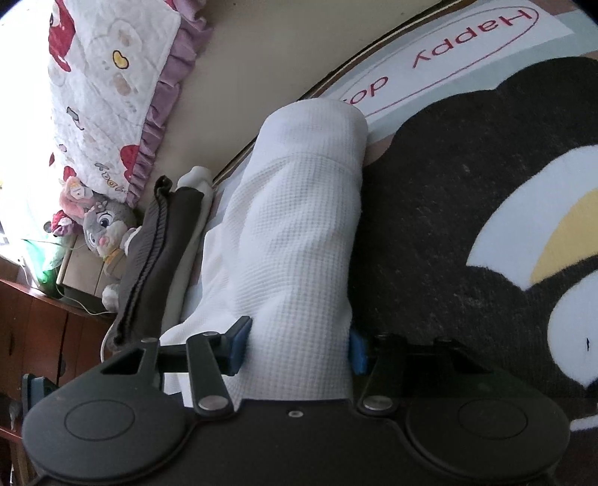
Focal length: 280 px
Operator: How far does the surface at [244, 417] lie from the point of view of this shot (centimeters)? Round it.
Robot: Roughly 5 cm.
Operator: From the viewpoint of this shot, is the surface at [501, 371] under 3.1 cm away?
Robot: no
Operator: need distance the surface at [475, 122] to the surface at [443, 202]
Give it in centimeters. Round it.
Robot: Around 6 cm.
